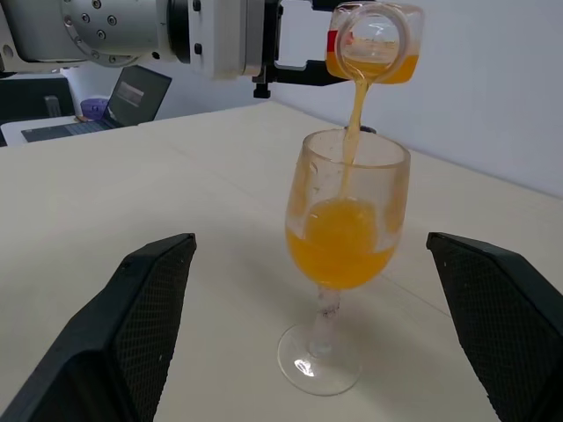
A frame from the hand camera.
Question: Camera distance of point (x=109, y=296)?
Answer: Depth: 65 mm.

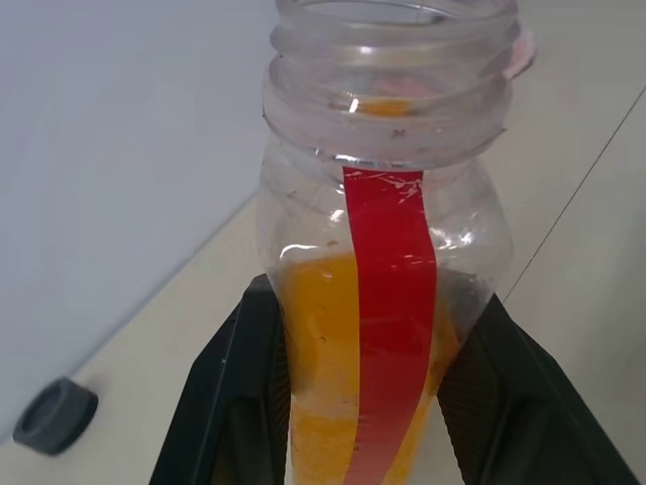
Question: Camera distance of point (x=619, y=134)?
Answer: Depth: 313 mm.

